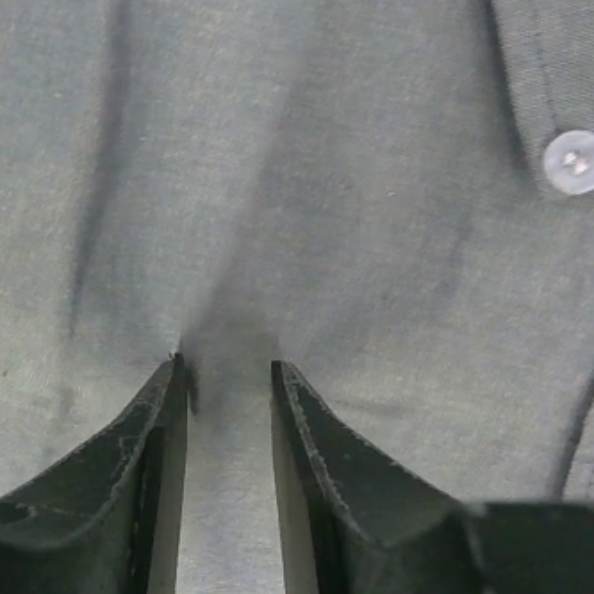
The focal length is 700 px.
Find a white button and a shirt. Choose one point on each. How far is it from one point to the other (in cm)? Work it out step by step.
White button: at (575, 161), depth: about 13.4 cm
Shirt: at (33, 123), depth: about 14.1 cm
Gap across the image: about 10.7 cm
Depth gap = 14.1 - 13.4 = 0.7 cm
Distance = sqrt(gap across the image^2 + depth gap^2) = sqrt(10.7^2 + 0.7^2) = 10.7 cm
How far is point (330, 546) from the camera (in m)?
0.067
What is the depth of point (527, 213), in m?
0.141
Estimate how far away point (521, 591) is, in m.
0.032
